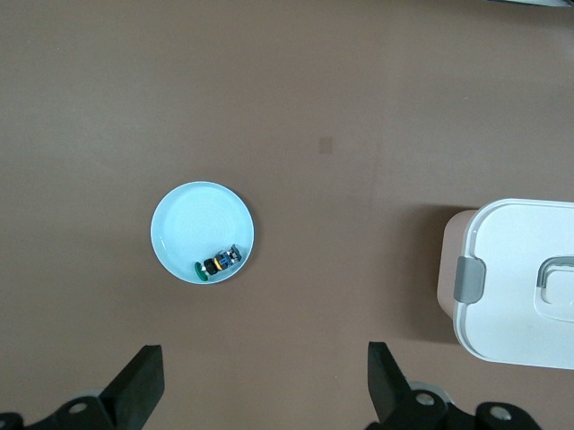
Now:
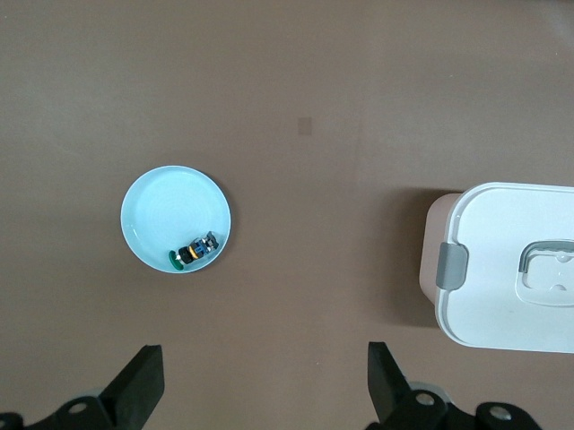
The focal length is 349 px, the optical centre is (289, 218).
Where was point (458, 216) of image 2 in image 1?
[475, 231]
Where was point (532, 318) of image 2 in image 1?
[552, 333]
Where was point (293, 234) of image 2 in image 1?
[313, 248]
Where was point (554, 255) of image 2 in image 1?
[572, 271]
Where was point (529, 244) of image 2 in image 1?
[547, 259]
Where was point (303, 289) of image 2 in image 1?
[322, 302]
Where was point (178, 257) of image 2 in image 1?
[203, 268]
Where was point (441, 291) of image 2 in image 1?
[459, 304]
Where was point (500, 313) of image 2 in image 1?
[518, 328]
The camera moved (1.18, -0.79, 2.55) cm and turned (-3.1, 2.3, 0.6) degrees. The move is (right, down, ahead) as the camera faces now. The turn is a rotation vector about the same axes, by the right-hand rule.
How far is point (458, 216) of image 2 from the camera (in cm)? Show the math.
Match in image 1: (475, 231)
Lens distortion: small
Corrected for the turn = (475, 231) rotated by (3.1, -2.3, -0.6) degrees = (457, 210)
Disparity in y = 210 - 216 = -6 px, too small to triangulate
Depth ≈ 46.6 cm
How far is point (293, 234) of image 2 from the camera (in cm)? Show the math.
Match in image 1: (313, 248)
Lens distortion: small
Corrected for the turn = (313, 248) rotated by (3.1, -2.3, -0.6) degrees = (299, 229)
Disparity in x = 299 - 293 = 6 px, too small to triangulate
Depth ≈ 61.4 cm
